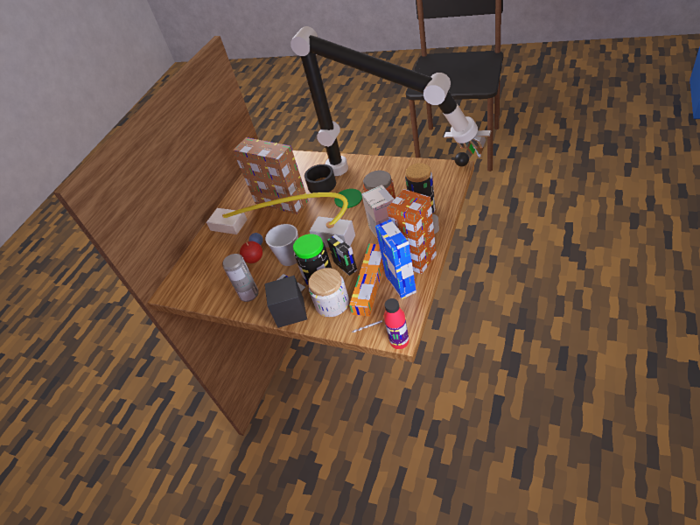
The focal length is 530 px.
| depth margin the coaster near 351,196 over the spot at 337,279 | 1.1 ft |
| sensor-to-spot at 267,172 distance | 4.9 ft |
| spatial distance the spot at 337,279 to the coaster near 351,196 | 1.4 ft |
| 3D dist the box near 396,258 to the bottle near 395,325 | 0.5 ft |
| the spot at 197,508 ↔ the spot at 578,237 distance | 6.3 ft |
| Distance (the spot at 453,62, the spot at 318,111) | 4.8 ft |
